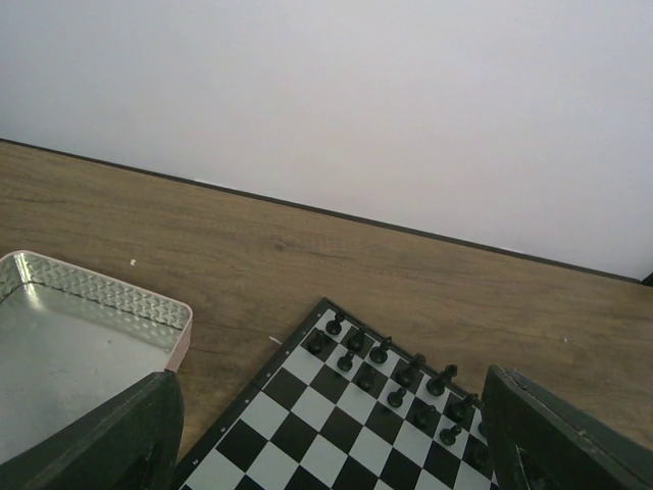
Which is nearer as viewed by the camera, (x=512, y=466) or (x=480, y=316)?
(x=512, y=466)

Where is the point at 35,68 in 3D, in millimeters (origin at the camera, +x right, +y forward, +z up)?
(-363, 485, 220)

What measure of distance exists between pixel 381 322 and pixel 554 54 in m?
0.404

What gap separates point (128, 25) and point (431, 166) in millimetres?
437

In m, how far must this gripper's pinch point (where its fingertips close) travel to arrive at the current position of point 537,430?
0.044

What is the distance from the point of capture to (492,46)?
1.619 ft

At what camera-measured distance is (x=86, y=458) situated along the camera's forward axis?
6.0cm

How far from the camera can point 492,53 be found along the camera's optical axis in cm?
49.9

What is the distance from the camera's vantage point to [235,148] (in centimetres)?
57.2

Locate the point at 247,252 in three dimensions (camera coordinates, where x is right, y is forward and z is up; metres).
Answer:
(-0.106, 0.509, -0.005)

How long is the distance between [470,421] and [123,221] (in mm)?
456

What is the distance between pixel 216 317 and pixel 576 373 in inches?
18.66

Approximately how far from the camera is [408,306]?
1.730 ft

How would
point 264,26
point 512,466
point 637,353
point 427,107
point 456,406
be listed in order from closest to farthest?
1. point 512,466
2. point 456,406
3. point 264,26
4. point 427,107
5. point 637,353

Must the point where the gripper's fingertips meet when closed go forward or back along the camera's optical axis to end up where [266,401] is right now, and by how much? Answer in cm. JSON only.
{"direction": "forward", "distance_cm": 26.5}

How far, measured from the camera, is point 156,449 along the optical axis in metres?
0.082

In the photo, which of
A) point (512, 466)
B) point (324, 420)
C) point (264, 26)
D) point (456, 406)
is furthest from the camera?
point (264, 26)

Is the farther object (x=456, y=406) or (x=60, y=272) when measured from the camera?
(x=456, y=406)

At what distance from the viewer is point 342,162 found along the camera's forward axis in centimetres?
59.7

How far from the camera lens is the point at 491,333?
1.763 ft

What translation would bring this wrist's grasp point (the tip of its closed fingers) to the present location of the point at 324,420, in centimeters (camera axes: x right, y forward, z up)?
(-0.6, 26.9, -12.2)

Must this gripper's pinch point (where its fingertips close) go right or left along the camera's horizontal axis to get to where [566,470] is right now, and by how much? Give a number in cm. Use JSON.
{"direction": "right", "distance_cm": 3.7}

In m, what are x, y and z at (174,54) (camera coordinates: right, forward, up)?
(-0.189, 0.482, 0.236)

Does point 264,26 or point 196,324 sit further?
point 264,26

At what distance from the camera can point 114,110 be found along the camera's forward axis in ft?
1.724

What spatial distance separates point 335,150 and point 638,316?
586 mm

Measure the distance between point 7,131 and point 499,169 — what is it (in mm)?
708
